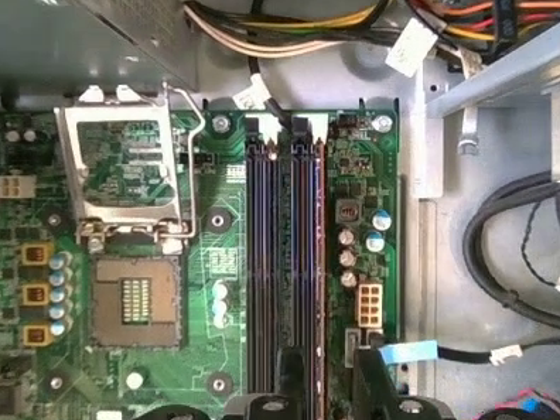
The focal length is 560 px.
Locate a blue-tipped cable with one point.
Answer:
(412, 351)

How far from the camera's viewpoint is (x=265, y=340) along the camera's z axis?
0.252m

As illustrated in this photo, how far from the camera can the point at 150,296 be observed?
25.7 cm

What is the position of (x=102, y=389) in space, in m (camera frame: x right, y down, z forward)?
(-0.082, 0.083, 0.262)

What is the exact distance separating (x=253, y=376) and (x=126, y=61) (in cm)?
14.6

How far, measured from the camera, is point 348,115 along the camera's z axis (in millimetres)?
246

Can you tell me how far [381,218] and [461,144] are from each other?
1.84 inches

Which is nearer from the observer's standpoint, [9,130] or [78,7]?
[78,7]

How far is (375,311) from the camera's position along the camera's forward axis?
0.806ft

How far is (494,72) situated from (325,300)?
12.6 centimetres

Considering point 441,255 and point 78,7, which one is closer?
point 78,7

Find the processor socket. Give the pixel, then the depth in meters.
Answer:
(133, 300), 0.258 meters

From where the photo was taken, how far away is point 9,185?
24.7 cm

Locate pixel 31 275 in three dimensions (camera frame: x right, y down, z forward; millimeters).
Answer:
(-114, 30, 259)

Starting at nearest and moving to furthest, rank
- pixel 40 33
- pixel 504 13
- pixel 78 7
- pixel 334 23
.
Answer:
pixel 78 7 → pixel 40 33 → pixel 504 13 → pixel 334 23

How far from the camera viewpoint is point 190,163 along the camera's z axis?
23.7 cm

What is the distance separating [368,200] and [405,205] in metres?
0.022

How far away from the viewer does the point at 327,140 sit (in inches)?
9.67

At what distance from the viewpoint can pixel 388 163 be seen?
0.819 feet
